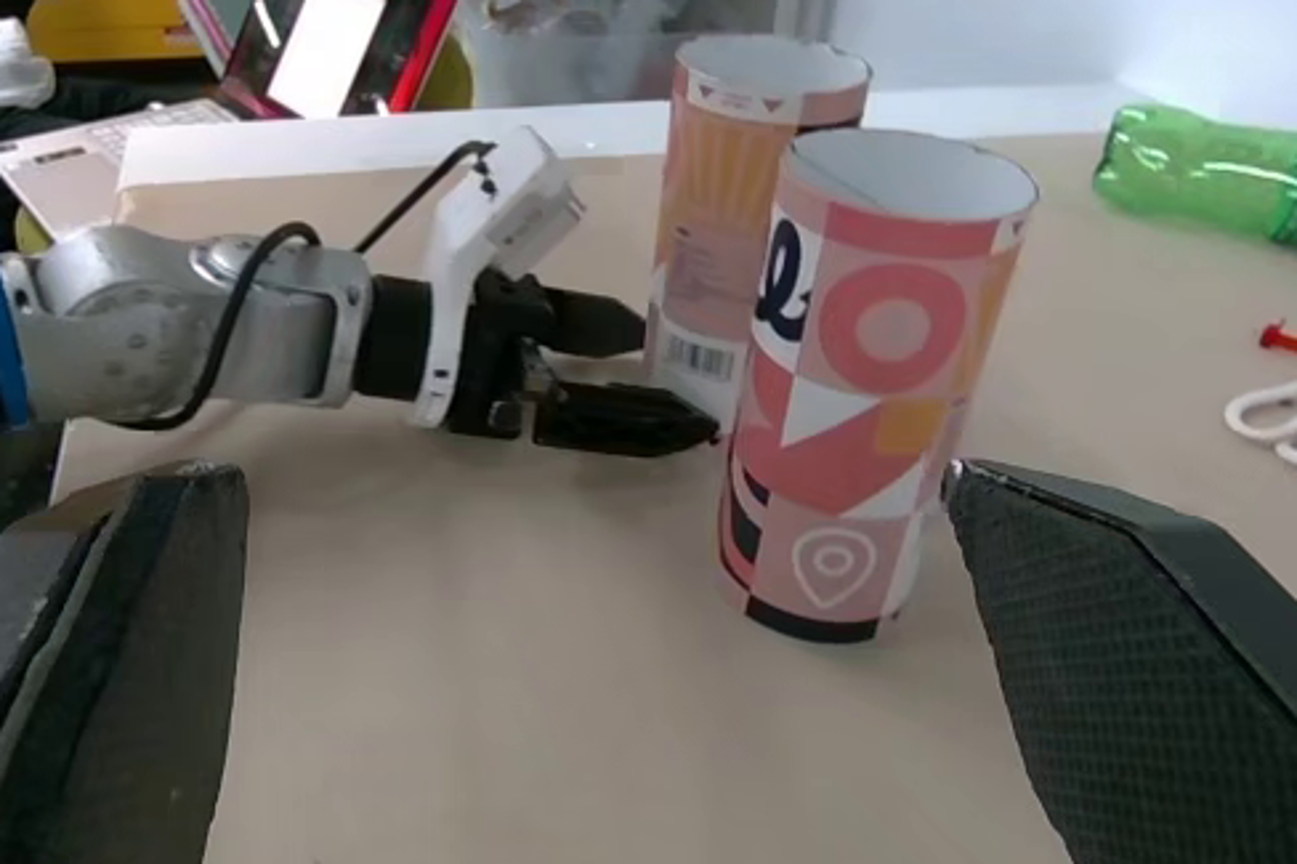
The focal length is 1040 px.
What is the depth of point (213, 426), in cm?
42.2
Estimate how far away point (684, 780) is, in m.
0.292
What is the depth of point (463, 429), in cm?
41.8
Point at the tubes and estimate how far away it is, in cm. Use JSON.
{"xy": [873, 392], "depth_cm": 29.1}
